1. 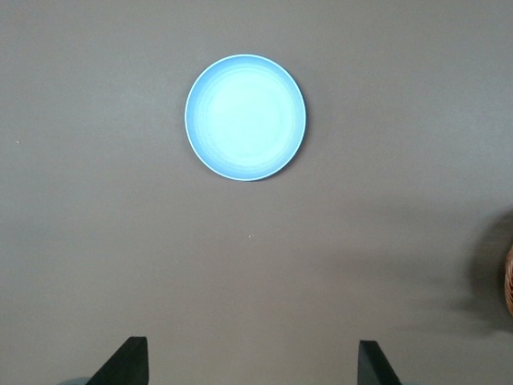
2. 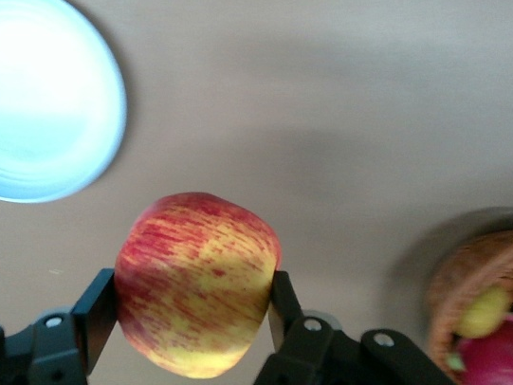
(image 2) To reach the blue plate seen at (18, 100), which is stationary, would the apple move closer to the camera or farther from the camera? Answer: farther
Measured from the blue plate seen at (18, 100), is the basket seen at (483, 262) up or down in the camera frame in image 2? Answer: down
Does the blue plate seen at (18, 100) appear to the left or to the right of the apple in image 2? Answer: left
